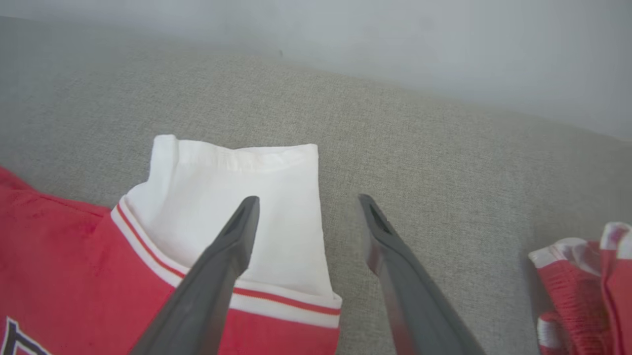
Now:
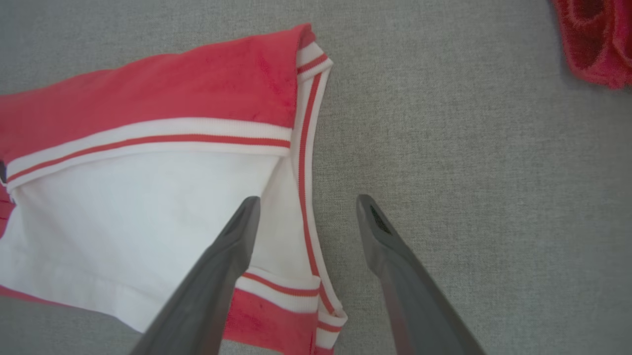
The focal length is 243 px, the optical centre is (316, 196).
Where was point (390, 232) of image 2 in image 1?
on the gripper
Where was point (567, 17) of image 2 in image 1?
out of view
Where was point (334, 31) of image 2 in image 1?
[347, 326]
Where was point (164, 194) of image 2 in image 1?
out of view
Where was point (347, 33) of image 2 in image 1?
[358, 333]
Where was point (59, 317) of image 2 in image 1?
out of view
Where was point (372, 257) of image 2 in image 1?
on the gripper
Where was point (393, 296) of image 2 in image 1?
on the gripper
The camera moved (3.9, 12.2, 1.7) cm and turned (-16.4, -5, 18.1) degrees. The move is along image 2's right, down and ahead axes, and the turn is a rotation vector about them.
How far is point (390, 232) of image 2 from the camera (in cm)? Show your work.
Same point in image 1: it moves with the camera, so can't triangulate
Estimated depth ≈ 8.9 cm
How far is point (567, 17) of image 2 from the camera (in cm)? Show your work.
Same point in image 1: out of view, so can't triangulate
Estimated depth ≈ 12.4 cm
